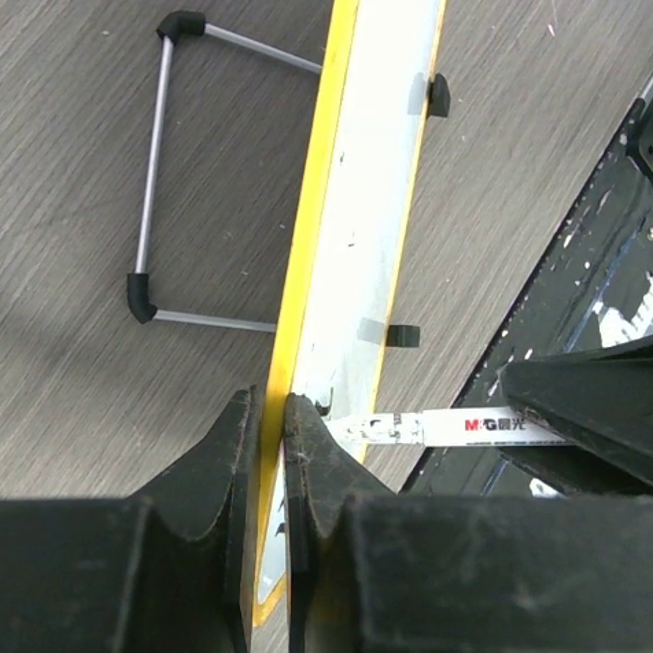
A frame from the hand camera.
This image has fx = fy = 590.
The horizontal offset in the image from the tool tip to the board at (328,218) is 0.016 metres to the right.
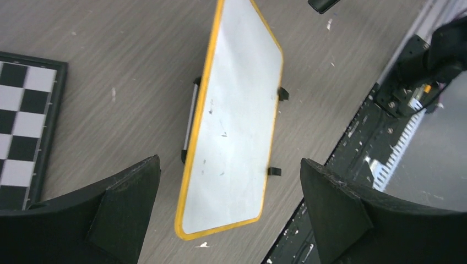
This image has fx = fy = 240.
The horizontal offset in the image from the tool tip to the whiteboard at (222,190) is 0.010 metres to the left.
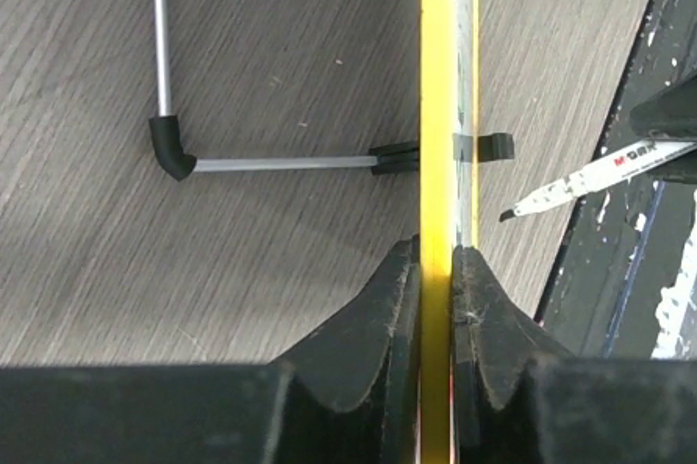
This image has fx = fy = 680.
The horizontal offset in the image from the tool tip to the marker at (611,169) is 0.061 metres to the right.
